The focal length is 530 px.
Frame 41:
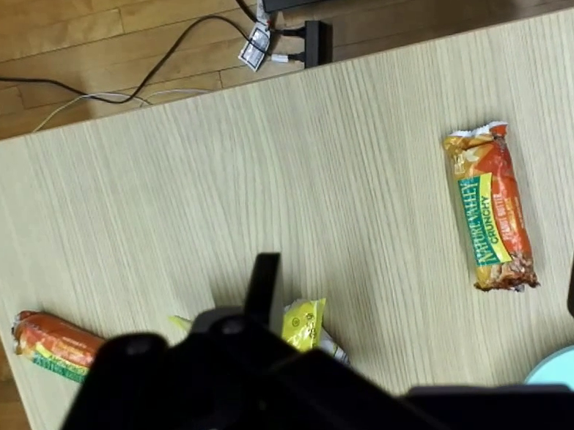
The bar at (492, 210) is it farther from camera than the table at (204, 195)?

no

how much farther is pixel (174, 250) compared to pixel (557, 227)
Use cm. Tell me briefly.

Something like 9.0 cm.

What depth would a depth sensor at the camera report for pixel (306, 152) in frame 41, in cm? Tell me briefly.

I'd estimate 42.5 cm.

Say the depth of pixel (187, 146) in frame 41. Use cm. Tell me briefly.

45.1 cm from the camera.

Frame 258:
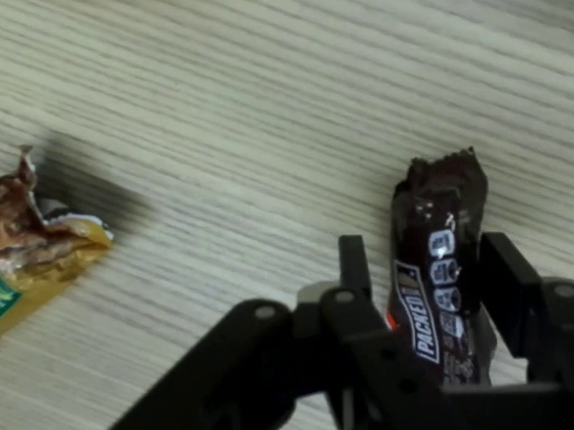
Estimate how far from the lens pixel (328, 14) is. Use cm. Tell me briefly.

17.3 cm.

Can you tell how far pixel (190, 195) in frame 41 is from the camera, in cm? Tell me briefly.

Its depth is about 46.1 cm.

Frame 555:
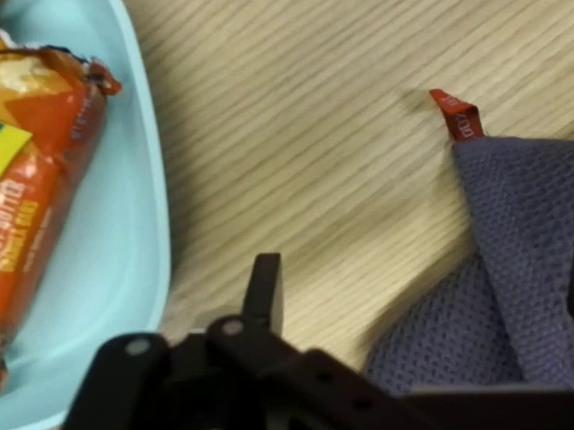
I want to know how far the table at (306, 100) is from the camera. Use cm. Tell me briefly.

Estimated at 21.1 cm.

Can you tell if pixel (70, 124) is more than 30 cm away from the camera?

no

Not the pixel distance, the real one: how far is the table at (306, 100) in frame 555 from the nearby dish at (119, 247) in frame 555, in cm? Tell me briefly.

That's roughly 9.2 cm.

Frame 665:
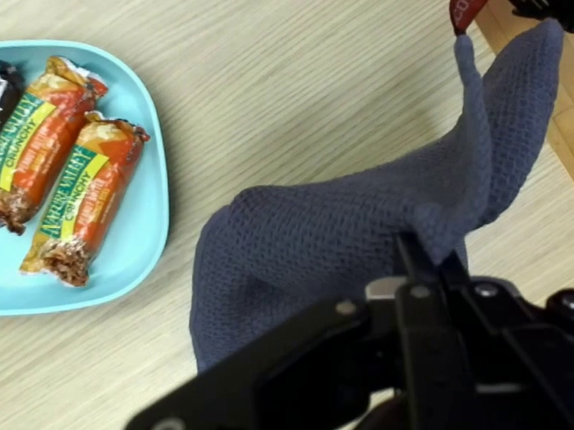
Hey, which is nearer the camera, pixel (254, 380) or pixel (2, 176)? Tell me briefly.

I'd say pixel (254, 380).

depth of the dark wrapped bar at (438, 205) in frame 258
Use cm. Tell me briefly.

Approximately 15.0 cm.

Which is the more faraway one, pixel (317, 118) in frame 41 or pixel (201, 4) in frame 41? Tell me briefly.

Looks like pixel (201, 4) in frame 41.

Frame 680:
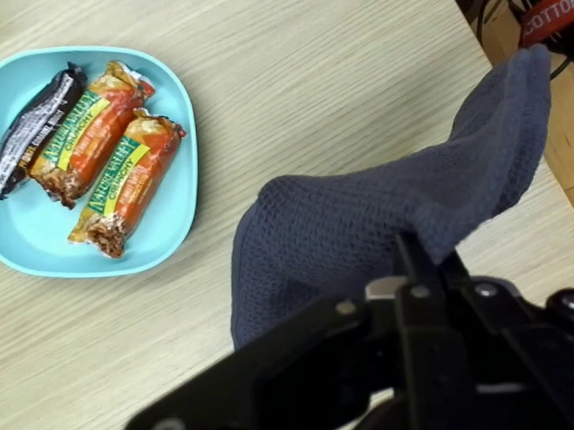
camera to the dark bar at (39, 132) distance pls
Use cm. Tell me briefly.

Close to 45.3 cm.

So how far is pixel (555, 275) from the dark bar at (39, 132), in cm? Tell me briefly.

Close to 45.0 cm.

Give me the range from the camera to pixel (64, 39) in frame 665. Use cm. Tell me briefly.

The depth is 40.4 cm.

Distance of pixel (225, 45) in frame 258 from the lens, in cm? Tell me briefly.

Looks like 18.2 cm.

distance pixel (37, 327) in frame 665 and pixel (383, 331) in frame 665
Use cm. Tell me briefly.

The distance is about 37.4 cm.

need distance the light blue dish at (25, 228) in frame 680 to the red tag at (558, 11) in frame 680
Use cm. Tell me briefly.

Close to 50.6 cm.

